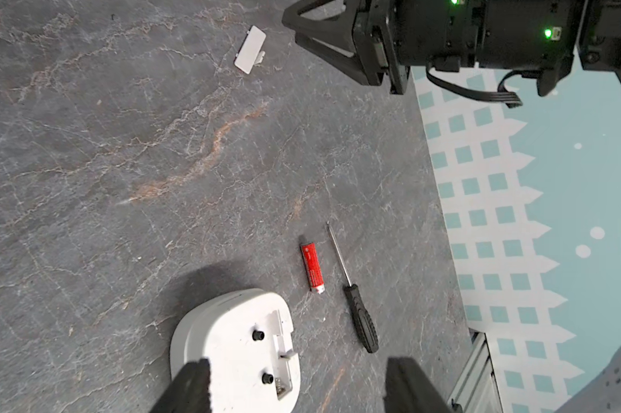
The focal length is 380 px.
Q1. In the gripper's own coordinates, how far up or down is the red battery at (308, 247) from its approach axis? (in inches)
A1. The TCP, moving up or down in the gripper frame to center on the red battery at (308, 247), needs to go 6.0 in down.

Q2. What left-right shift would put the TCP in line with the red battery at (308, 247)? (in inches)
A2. It comes to 0.6 in to the right.

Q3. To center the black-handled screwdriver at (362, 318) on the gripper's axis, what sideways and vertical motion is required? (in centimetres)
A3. Move 7.8 cm to the right and 24.6 cm down.

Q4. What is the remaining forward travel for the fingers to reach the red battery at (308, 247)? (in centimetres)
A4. Still 24.7 cm.

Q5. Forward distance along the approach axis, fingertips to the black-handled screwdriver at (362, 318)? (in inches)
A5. Estimated 9.8 in.

